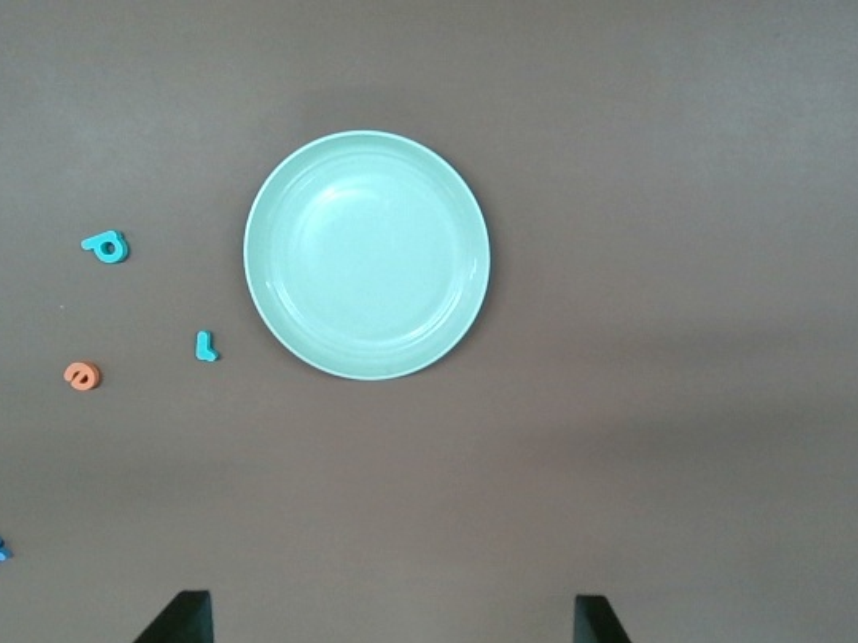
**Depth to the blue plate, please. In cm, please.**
51.5 cm

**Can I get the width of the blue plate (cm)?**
19.8 cm

